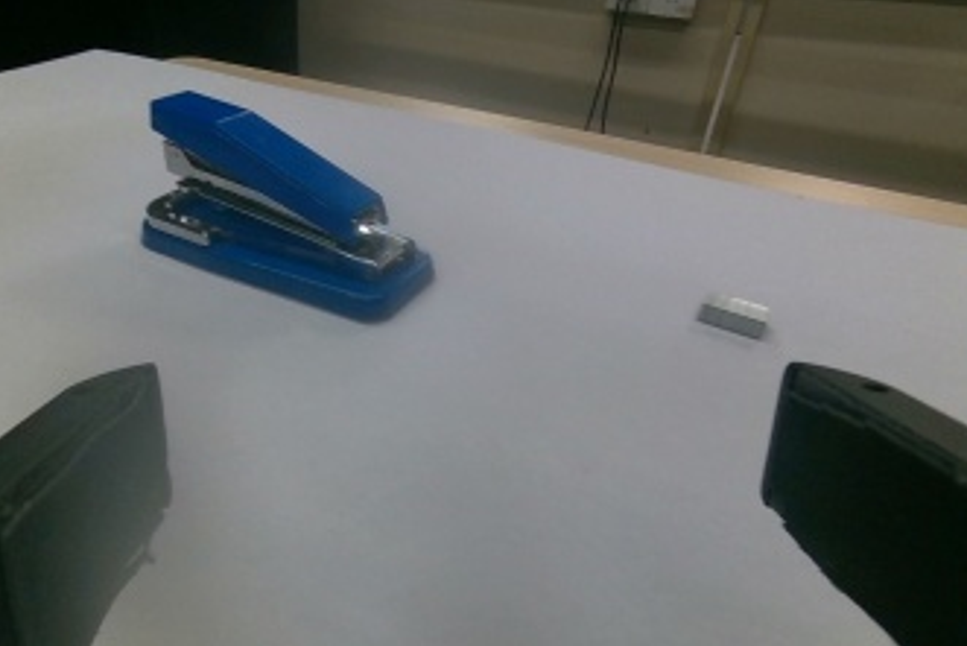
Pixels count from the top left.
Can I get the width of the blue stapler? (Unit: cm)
Best guess: 5.8 centimeters.
